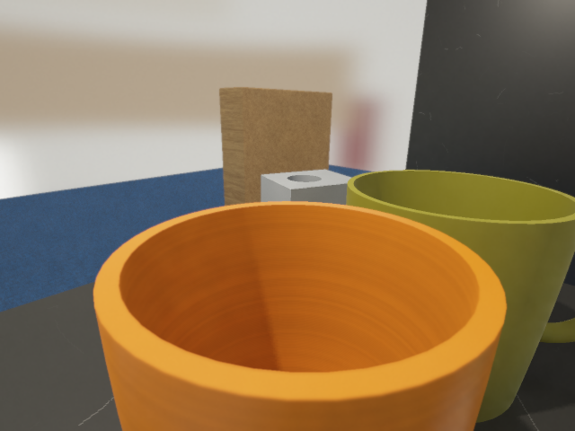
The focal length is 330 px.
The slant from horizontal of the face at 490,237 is 89 deg.
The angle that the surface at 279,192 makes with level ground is 90 deg.
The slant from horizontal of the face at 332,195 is 90 deg.
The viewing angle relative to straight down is 72 deg.
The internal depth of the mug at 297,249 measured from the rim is 3.4 in.
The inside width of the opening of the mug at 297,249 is 3.3 in.
